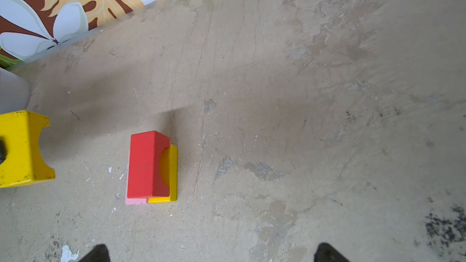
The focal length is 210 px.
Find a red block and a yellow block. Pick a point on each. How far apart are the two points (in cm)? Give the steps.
Red block: at (147, 186), depth: about 19.5 cm
Yellow block: at (18, 127), depth: about 18.0 cm
Offset in the image plane: about 11.9 cm
Depth offset = 19.5 - 18.0 = 1.5 cm
Straight-line distance = sqrt(offset in the image plane^2 + depth offset^2) = sqrt(11.9^2 + 1.5^2) = 12.0 cm
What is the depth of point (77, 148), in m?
0.302
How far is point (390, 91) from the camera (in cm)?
18.5
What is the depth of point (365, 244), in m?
0.164
